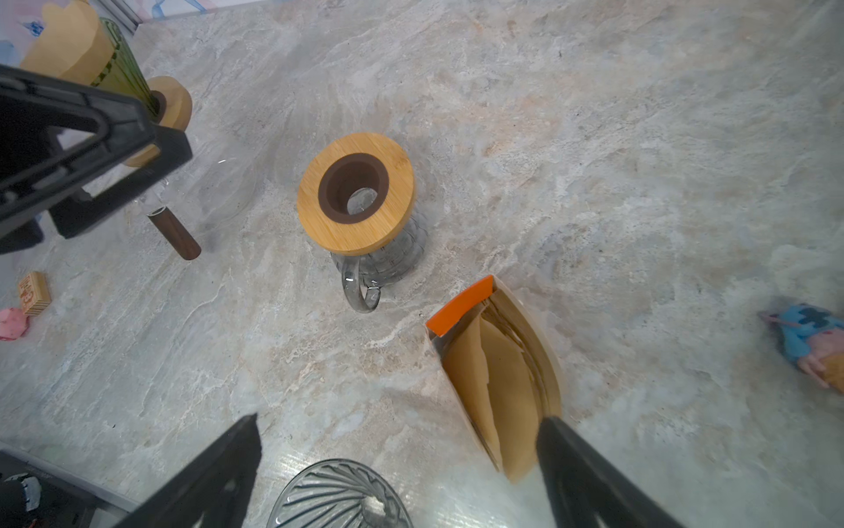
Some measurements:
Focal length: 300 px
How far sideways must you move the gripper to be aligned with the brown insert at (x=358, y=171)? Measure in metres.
Roughly 0.032 metres to the left for the brown insert at (x=358, y=171).

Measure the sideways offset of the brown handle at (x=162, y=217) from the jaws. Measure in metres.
From here, 0.252 metres to the left.

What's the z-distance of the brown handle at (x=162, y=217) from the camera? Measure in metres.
Its depth is about 0.320 metres.

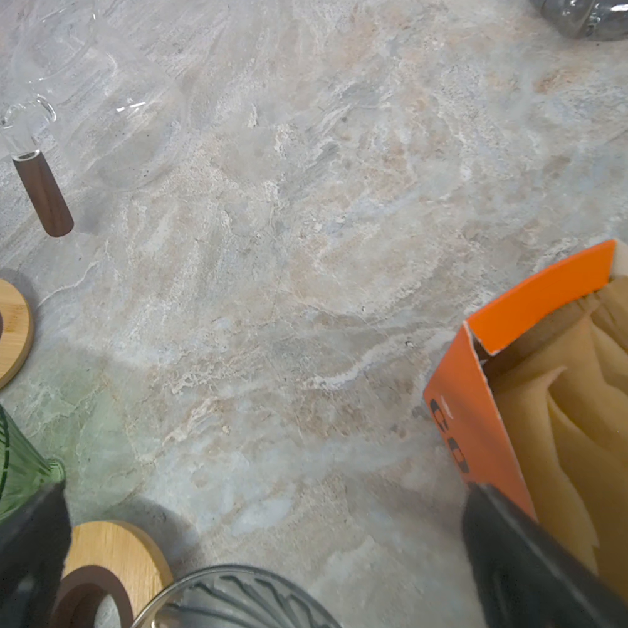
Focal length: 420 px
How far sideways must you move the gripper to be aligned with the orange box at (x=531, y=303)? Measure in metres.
Roughly 0.085 metres to the right for the orange box at (x=531, y=303).

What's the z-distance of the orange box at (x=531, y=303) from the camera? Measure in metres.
Its depth is about 0.133 metres.

